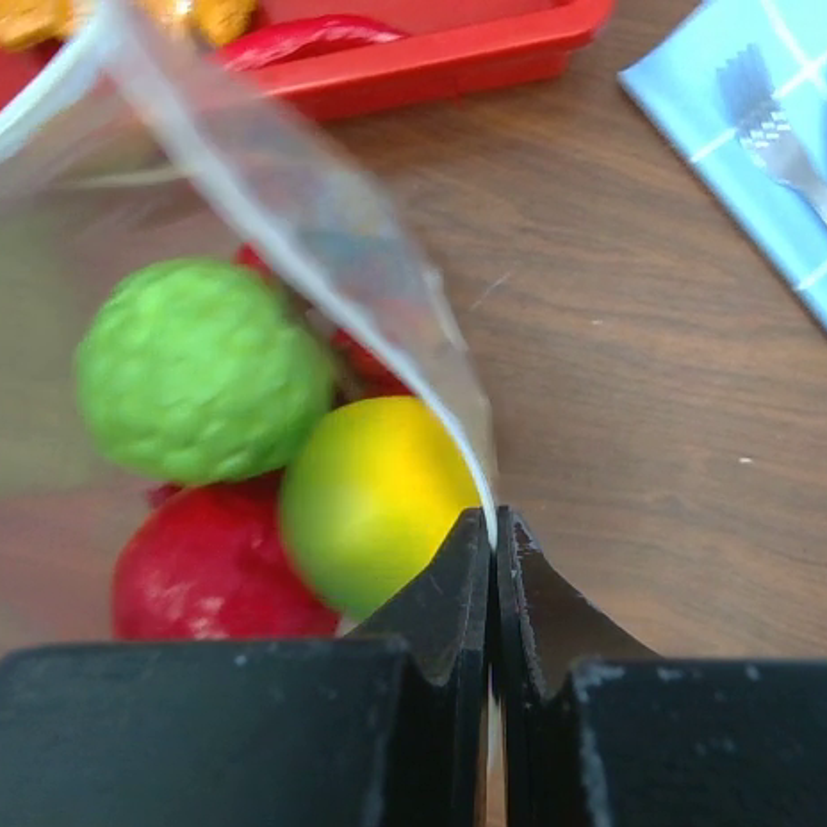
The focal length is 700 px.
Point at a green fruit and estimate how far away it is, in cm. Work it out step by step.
Pixel: (204, 384)
Edges: (102, 306), (295, 450)
Span in pixels = √((295 − 102)² + (450 − 306)²) = 241 px
True span ≈ 7.0 cm
Depth = focal length × true span / span in pixels = 700 × 7.0 / 241 = 20.3 cm
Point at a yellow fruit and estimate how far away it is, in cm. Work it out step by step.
Pixel: (376, 485)
Edges: (300, 566), (441, 425)
Span in pixels = √((441 − 300)² + (566 − 425)²) = 199 px
True span ≈ 5.5 cm
Depth = focal length × true span / span in pixels = 700 × 5.5 / 199 = 19.3 cm
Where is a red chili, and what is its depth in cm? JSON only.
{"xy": [311, 36], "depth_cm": 33.0}
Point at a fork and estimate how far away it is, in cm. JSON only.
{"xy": [765, 134], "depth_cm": 35.0}
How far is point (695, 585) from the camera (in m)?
0.375
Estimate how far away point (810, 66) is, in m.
0.348
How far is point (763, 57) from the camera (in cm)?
34.7
